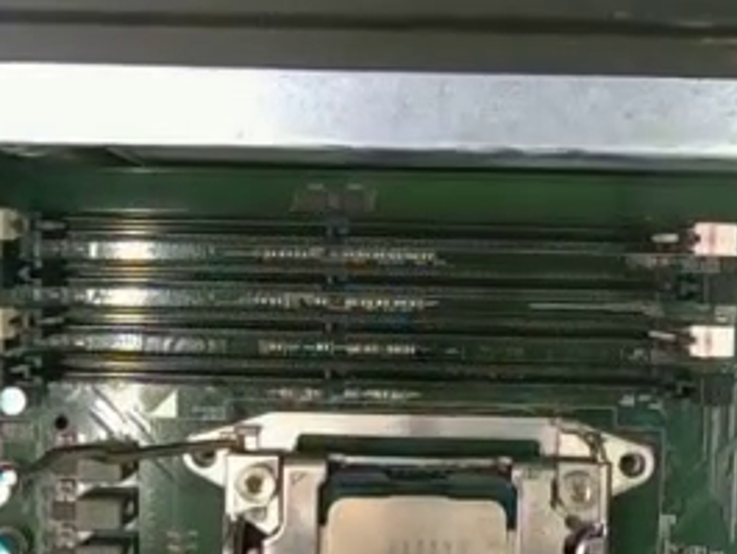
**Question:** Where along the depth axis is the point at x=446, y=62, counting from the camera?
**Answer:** Maybe 0.09 meters.

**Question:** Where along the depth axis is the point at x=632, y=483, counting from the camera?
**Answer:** Maybe 0.24 meters.

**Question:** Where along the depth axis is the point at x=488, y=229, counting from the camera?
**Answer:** Maybe 0.24 meters.

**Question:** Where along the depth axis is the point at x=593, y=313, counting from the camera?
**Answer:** Maybe 0.24 meters.

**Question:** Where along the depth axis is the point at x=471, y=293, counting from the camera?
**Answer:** Maybe 0.24 meters.

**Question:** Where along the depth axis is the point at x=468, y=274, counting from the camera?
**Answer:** Maybe 0.24 meters.

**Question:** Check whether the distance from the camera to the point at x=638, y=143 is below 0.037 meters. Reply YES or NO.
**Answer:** NO

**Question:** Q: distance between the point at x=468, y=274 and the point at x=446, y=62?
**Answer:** approx 0.15 meters

